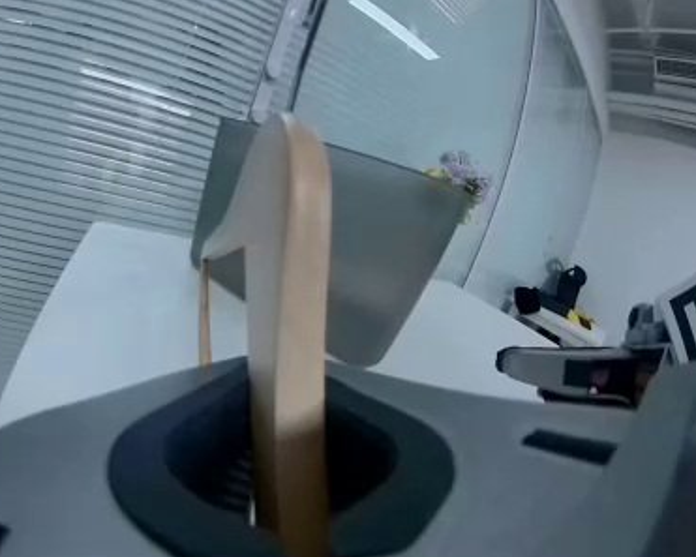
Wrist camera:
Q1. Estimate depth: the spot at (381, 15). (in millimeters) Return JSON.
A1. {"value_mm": 535}

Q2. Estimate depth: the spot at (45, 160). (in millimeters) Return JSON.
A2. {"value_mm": 280}

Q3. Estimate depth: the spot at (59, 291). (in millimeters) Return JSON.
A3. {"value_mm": 207}

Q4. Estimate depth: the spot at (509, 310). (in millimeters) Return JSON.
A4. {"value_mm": 1827}

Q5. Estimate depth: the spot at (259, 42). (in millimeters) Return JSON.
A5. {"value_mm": 415}

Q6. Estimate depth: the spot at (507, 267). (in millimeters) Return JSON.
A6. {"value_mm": 1587}

